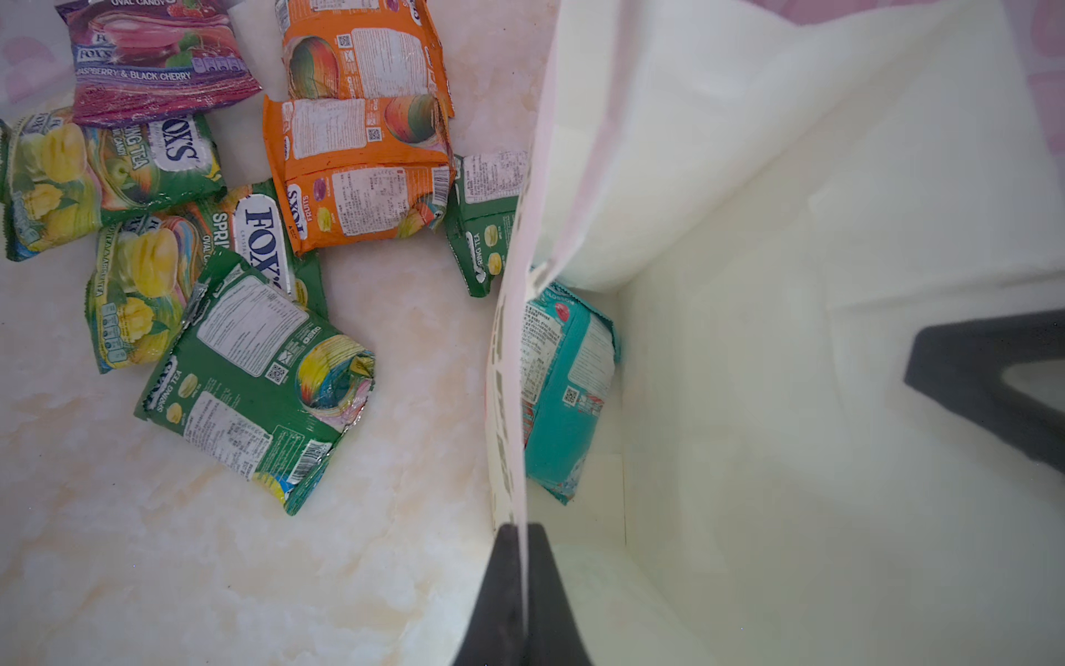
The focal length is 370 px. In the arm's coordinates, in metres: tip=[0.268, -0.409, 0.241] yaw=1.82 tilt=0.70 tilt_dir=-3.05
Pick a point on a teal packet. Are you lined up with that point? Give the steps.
Teal packet: pixel (571, 354)
Going straight down, the gripper lands at: (487, 457)
Offset right in the picture ≈ 0.056 m
Offset up in the picture ≈ 0.071 m
Picture right, in the arm's axes = (cos(yaw), sin(yaw)) = (cos(1.82), sin(1.82)) = (-0.247, 0.969)
Picture up, in the arm's axes = (-sin(yaw), cos(yaw)) = (-0.969, -0.247)
Move = offset right * picture right + offset up * picture up = 0.056 * (-0.247, 0.969) + 0.071 * (-0.969, -0.247) = (-0.083, 0.037) m
New position = tip + move = (0.268, -0.409) + (-0.083, 0.037) = (0.185, -0.372) m
Length of the move = sqrt((-0.083)^2 + 0.037^2) = 0.091 m
Lined up (within 0.02 m)? 0.091 >= 0.02, so no
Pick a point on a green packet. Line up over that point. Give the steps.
Green packet: pixel (260, 384)
Going straight down, the gripper lands at: (487, 457)
Offset right in the picture ≈ -0.167 m
Offset up in the picture ≈ 0.054 m
Picture right, in the arm's axes = (cos(yaw), sin(yaw)) = (cos(1.82), sin(1.82)) = (-0.247, 0.969)
Picture up, in the arm's axes = (-sin(yaw), cos(yaw)) = (-0.969, -0.247)
Move = offset right * picture right + offset up * picture up = -0.167 * (-0.247, 0.969) + 0.054 * (-0.969, -0.247) = (-0.011, -0.175) m
New position = tip + move = (0.268, -0.409) + (-0.011, -0.175) = (0.257, -0.584) m
Length of the move = sqrt((-0.011)^2 + (-0.175)^2) = 0.175 m
Lined up before the move (within 0.02 m)? 0.175 >= 0.02, so no
